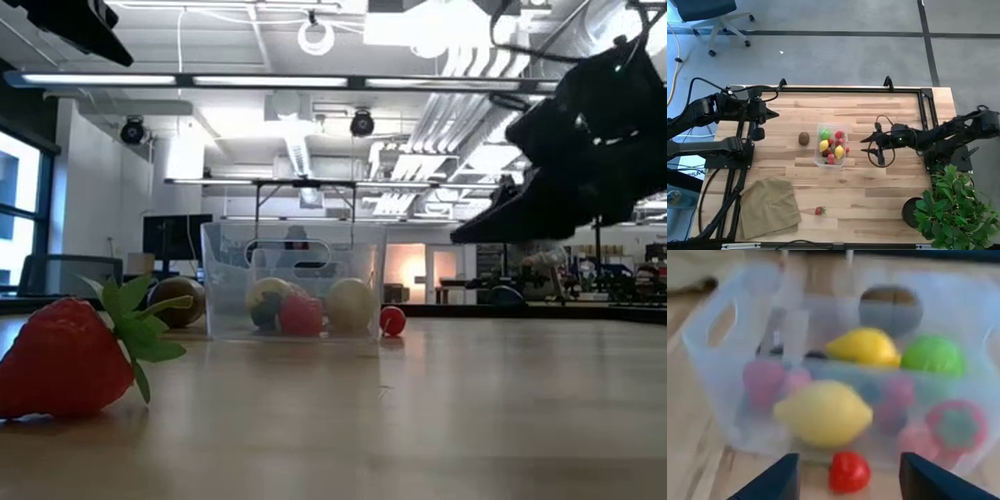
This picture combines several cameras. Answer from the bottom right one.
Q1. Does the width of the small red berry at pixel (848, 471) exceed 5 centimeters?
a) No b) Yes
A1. a

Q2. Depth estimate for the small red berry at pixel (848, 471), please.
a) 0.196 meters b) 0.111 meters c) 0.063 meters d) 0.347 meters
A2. a

